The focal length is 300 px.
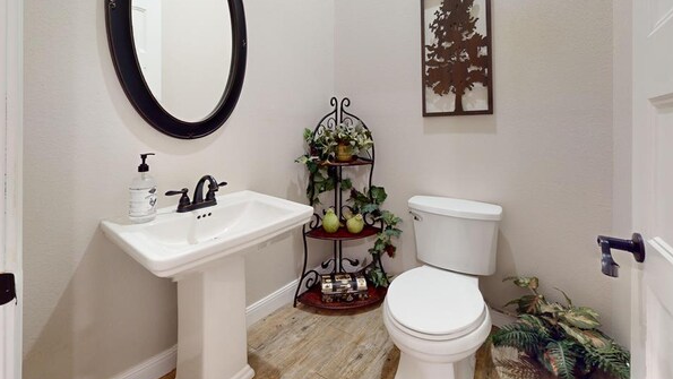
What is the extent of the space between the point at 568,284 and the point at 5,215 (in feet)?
6.64

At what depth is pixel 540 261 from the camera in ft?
5.07

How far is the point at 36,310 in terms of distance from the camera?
40.2 inches

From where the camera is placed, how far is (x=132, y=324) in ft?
4.12

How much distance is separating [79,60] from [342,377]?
1.63 metres

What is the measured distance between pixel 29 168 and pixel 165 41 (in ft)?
2.29

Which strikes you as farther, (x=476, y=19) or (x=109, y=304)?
(x=476, y=19)

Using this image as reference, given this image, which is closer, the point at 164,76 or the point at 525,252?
the point at 164,76

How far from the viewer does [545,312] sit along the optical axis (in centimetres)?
140

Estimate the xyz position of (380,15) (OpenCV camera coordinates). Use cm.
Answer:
(29, -115, 199)

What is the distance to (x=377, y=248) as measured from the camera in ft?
6.25

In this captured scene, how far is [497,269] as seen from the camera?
167 cm

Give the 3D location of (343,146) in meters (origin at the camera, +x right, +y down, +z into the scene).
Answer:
(0.05, -0.28, 1.92)

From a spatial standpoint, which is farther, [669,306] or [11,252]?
[11,252]

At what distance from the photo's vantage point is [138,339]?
50.3 inches

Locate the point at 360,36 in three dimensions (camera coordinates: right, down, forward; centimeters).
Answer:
(17, -106, 209)

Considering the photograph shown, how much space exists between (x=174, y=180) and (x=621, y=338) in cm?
210

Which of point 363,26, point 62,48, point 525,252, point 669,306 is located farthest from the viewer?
point 363,26

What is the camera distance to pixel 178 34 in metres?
1.34

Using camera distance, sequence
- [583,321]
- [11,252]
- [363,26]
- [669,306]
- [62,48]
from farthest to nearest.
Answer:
[363,26]
[583,321]
[62,48]
[11,252]
[669,306]

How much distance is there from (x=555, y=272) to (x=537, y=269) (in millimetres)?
77

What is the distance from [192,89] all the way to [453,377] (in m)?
1.65

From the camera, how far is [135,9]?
1.20 metres
